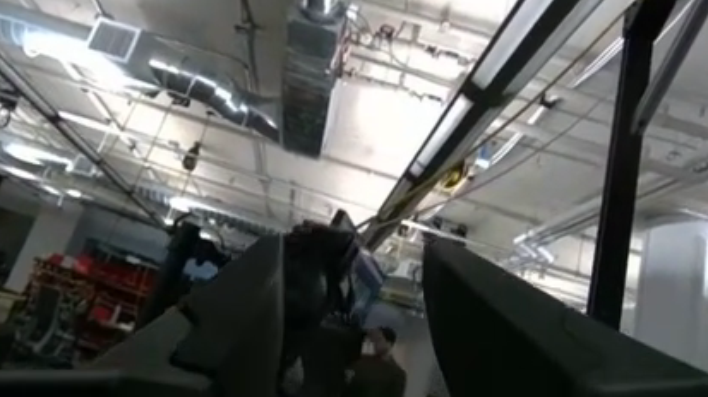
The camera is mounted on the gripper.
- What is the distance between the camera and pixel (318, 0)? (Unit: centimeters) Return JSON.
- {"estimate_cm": 262}
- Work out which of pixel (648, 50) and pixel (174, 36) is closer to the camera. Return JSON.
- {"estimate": "pixel (648, 50)"}
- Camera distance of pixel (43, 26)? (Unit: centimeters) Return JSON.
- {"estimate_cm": 354}
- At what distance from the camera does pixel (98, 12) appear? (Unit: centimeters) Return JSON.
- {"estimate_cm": 361}
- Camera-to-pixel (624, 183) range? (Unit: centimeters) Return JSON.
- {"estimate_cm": 84}
